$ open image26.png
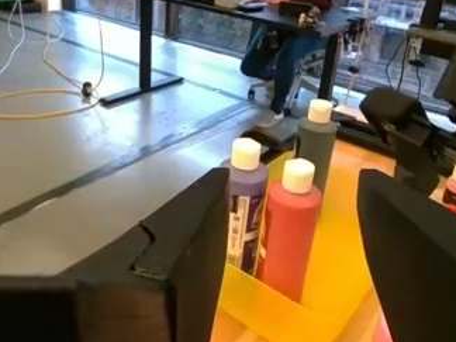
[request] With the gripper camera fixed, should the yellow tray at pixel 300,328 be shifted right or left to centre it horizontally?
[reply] Left.
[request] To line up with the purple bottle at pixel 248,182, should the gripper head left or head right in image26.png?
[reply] Left.
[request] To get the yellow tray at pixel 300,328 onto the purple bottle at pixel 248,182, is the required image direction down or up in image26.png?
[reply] Up.
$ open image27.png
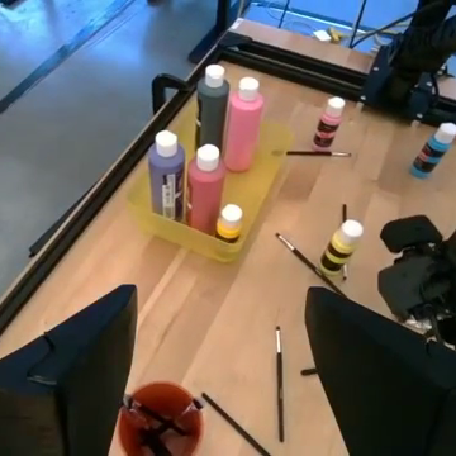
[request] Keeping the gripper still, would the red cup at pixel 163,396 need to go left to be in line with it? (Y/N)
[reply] N.
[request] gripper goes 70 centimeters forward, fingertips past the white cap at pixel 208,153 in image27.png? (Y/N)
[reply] Y.
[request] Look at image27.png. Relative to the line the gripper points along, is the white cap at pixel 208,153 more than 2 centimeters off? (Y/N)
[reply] Y.
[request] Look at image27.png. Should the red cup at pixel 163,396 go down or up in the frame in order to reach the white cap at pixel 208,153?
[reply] Up.
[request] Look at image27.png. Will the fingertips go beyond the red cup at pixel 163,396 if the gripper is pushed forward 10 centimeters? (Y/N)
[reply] N.
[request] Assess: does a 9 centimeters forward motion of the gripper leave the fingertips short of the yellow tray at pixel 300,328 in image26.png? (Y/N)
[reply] Y.
